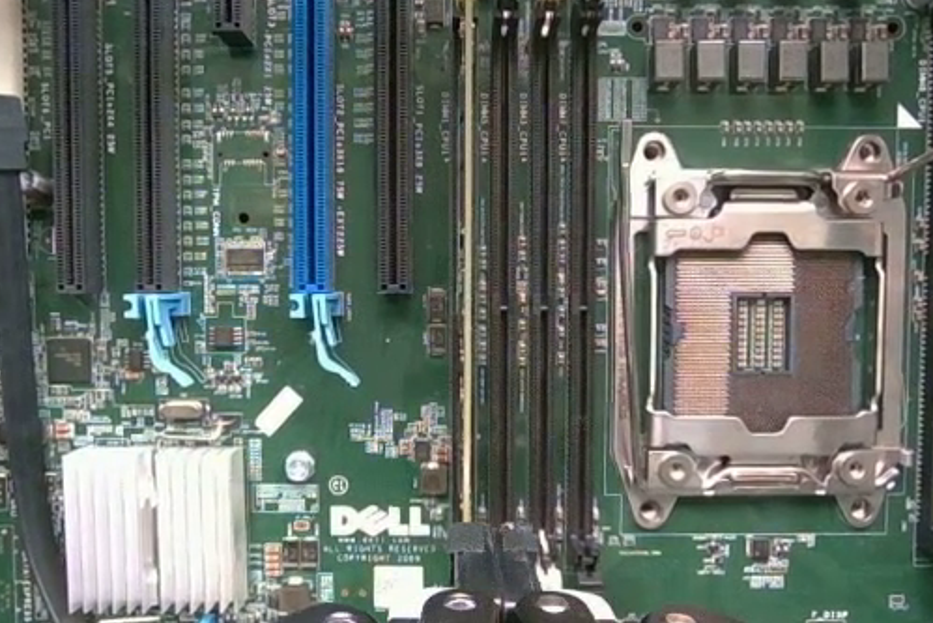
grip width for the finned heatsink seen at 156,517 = 0.046 meters
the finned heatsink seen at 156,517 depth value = 0.191 meters
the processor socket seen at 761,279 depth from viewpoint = 0.193 meters
